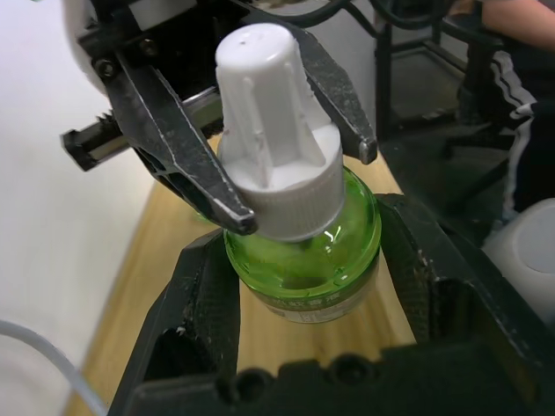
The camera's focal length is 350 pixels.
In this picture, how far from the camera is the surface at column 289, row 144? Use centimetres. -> 6.3 cm
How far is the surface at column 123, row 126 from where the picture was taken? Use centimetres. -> 8.5 cm
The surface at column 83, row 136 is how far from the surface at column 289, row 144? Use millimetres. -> 96 mm
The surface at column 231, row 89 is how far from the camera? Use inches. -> 2.4 in
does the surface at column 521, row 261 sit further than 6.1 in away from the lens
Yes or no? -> Yes
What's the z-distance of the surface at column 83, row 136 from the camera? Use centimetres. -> 12.4 cm
